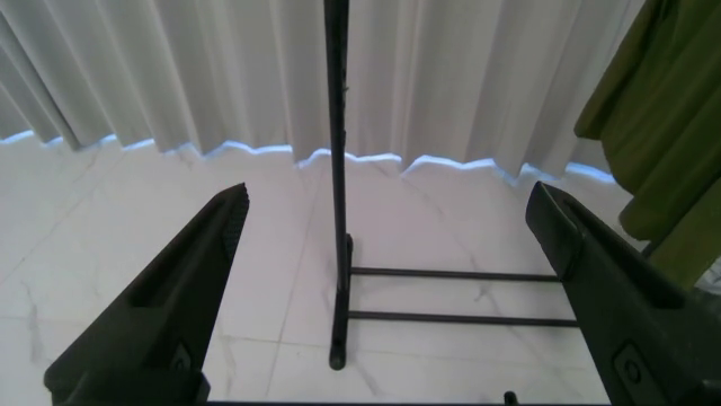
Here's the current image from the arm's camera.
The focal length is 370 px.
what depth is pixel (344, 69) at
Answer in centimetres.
56.3

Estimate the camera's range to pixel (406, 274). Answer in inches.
42.6

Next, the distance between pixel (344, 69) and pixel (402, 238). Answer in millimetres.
732

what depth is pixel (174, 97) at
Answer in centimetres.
137.4

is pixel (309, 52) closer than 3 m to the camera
yes

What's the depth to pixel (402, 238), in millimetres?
1200

